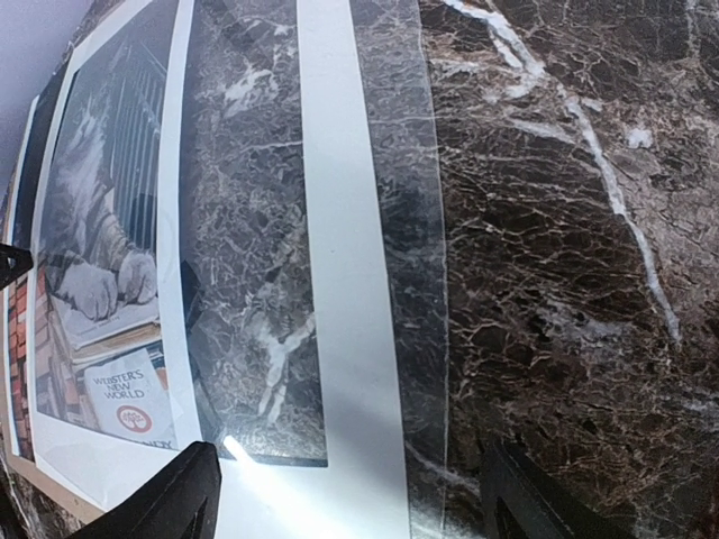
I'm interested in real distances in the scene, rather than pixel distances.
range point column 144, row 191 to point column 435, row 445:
17.2 cm.
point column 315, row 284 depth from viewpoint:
12.8 cm.
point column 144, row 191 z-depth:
17.2 cm.
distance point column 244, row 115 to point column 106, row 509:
22.6 cm.
